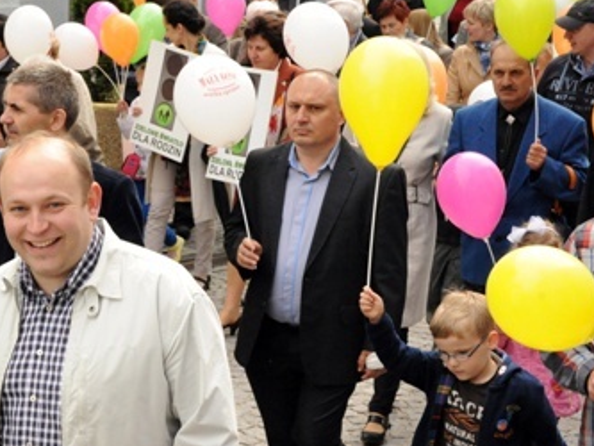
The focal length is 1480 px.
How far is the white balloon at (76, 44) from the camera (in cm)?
995.3
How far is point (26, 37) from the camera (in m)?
9.08
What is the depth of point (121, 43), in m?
10.25
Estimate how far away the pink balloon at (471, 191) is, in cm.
617.2
